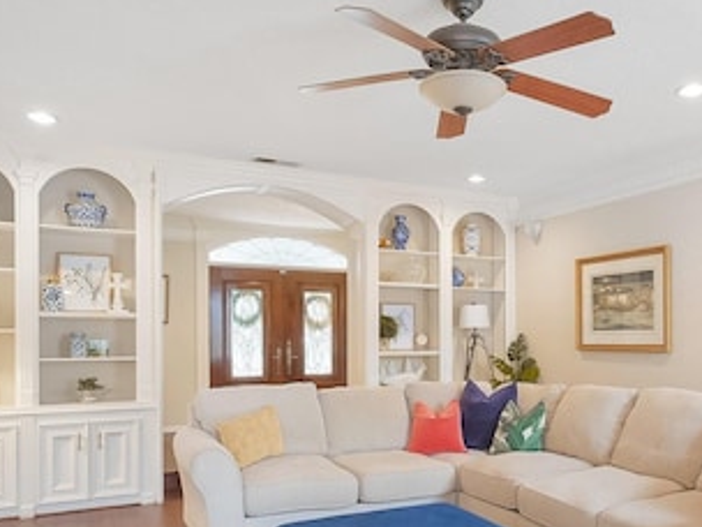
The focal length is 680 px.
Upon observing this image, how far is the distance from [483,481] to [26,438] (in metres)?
3.23

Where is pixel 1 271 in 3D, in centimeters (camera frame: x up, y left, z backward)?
(-10, 241, -530)

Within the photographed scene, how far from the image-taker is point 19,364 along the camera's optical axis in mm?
5091

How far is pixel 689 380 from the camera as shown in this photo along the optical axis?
15.0 ft

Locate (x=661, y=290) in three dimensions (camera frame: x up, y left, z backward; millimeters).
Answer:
(-196, -2362, -4843)

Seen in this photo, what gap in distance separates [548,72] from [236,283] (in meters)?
5.60

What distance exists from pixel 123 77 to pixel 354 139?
153cm

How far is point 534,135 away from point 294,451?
261 cm

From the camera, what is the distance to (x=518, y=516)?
3.38 meters

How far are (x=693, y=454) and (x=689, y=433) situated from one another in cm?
12

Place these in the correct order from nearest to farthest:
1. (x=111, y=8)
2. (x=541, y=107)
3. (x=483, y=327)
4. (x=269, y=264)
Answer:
(x=111, y=8)
(x=541, y=107)
(x=483, y=327)
(x=269, y=264)

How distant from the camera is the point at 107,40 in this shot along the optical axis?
11.3 feet

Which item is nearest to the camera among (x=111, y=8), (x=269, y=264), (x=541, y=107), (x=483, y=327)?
(x=111, y=8)

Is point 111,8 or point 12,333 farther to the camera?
point 12,333

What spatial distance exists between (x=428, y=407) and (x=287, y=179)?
233 centimetres

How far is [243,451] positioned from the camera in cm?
398

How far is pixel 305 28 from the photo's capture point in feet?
10.4

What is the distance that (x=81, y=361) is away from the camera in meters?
5.55

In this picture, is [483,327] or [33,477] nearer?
[33,477]

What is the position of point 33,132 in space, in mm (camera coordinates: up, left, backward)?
(828, 2049, -5057)

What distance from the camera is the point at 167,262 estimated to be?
8.15m

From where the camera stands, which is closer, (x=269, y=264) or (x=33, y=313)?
(x=33, y=313)

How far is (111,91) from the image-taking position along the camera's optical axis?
413 centimetres
